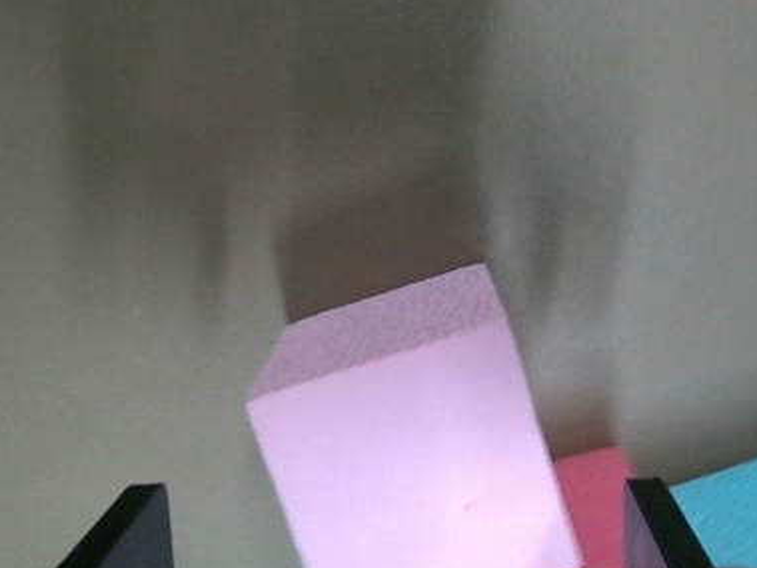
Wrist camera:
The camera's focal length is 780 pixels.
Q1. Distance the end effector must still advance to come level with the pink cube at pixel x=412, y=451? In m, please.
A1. 0.006 metres.

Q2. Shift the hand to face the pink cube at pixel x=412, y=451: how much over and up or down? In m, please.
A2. Right 0.003 metres / up 0.007 metres.

